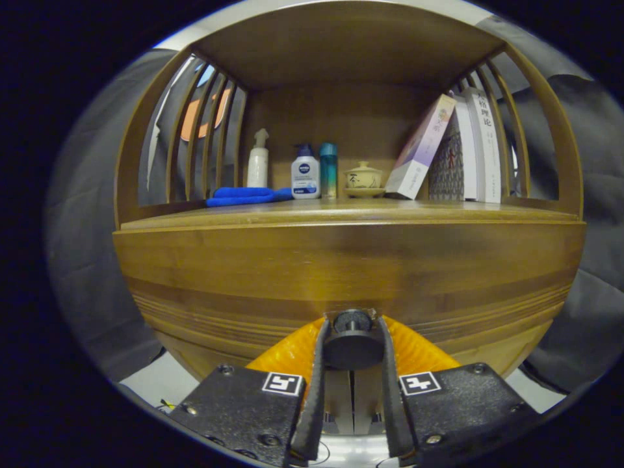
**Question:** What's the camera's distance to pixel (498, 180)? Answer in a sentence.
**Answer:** It's roughly 26.2 cm from the lens.

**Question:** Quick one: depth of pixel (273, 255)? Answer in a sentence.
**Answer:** Its depth is about 13.3 cm.

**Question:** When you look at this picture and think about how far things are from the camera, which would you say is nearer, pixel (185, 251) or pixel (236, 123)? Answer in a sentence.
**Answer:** Pixel (185, 251) is closer to the camera.

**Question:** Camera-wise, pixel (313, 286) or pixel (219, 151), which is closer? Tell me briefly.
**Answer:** Should be pixel (313, 286).

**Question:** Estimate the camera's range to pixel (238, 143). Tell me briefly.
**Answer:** 47.8 cm.

